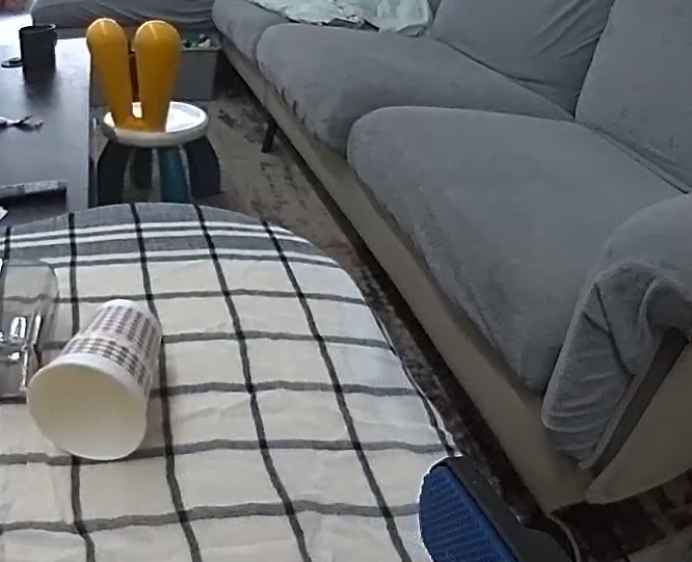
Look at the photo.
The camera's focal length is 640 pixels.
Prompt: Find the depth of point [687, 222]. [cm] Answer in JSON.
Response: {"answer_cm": 54.2}

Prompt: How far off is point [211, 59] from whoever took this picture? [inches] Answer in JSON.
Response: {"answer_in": 90.4}

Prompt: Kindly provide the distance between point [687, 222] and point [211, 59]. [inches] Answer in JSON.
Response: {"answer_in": 82.2}

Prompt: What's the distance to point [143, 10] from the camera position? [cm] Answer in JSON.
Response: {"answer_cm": 225.4}

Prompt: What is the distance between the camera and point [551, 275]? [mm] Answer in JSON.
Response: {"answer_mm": 774}

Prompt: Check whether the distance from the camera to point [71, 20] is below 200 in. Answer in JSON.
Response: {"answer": true}

